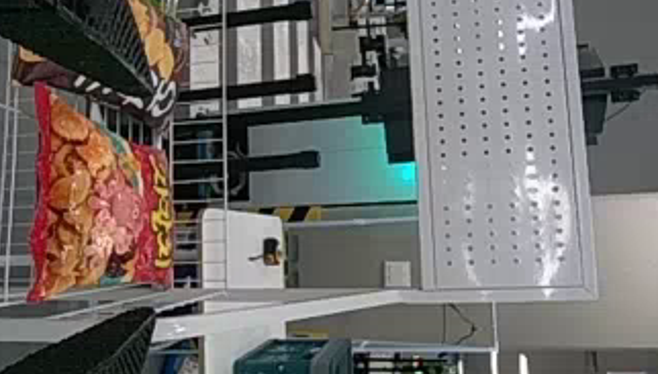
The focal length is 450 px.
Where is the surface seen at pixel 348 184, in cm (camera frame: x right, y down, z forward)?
(9.7, -0.9, 226.2)

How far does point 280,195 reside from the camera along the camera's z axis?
2.318 m

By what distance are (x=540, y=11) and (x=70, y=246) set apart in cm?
55.9

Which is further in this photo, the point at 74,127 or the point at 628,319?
the point at 628,319

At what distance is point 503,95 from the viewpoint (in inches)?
20.80

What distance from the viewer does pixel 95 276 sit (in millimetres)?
384

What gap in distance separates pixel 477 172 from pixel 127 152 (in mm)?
389

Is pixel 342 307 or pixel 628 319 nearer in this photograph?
pixel 342 307

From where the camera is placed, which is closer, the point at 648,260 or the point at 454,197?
the point at 454,197

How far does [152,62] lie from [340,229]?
179.4cm

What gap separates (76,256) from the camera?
0.364m

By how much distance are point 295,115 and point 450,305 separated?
44.62 inches

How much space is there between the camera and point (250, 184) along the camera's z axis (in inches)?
92.05

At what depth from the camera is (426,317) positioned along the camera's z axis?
82.25 inches

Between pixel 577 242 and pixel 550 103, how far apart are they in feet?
0.535

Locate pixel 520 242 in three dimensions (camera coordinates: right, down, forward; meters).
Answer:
(0.219, 0.063, 0.507)

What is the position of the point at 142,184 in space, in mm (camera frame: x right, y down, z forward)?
(-195, -2, 462)

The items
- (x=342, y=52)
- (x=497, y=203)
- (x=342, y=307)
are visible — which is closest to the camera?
(x=342, y=307)

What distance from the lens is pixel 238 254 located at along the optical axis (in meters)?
1.169

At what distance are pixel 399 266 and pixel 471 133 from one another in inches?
65.84

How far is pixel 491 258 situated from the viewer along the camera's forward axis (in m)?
0.509

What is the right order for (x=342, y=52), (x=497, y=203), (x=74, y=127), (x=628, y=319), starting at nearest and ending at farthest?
(x=74, y=127) → (x=497, y=203) → (x=628, y=319) → (x=342, y=52)

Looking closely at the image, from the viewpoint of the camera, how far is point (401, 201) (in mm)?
2208
